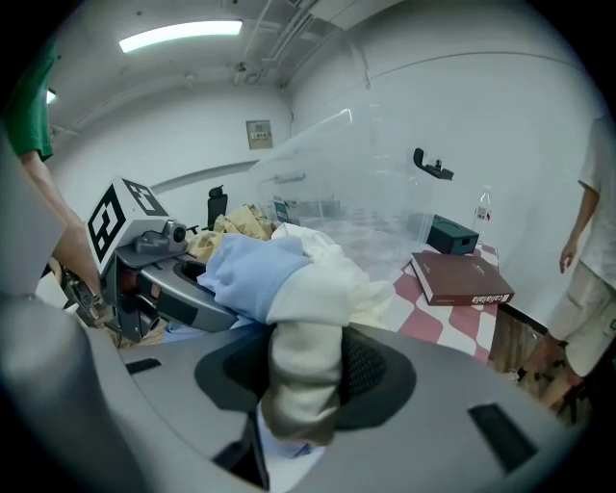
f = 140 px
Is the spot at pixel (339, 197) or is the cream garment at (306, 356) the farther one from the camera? spot at pixel (339, 197)
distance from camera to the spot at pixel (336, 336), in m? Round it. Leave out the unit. 0.08
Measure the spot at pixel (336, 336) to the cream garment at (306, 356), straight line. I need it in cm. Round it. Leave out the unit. 2
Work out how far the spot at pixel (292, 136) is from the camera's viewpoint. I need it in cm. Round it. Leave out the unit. 241
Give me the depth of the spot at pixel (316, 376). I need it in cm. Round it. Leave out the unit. 7
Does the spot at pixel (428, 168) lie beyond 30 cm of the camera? no
